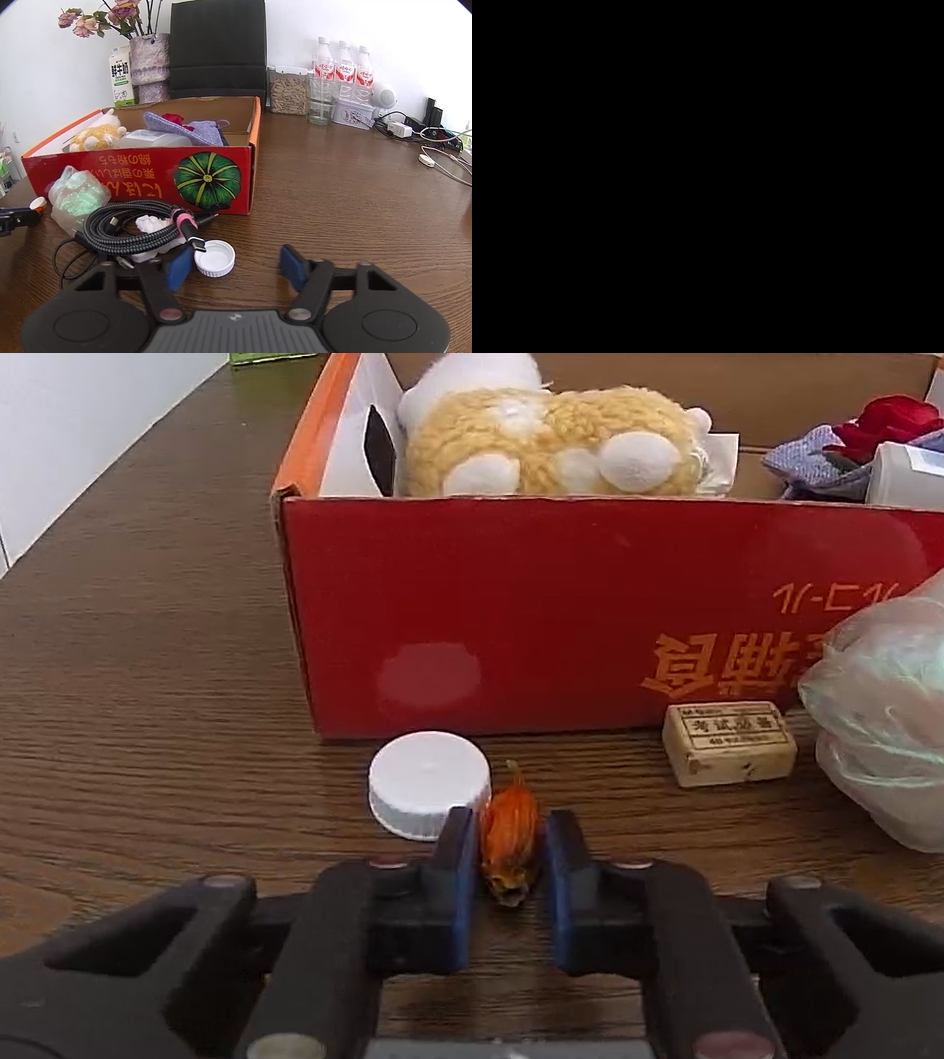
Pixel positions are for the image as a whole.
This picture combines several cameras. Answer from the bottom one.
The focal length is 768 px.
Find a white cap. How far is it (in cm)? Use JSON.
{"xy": [430, 782], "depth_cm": 17.7}
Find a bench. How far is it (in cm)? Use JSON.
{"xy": [109, 674], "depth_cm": 22.3}
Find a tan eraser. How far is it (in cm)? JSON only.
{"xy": [729, 742], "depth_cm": 18.5}
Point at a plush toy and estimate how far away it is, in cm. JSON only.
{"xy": [548, 438], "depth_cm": 24.2}
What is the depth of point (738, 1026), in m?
0.062
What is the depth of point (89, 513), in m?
0.322
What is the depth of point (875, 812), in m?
0.159
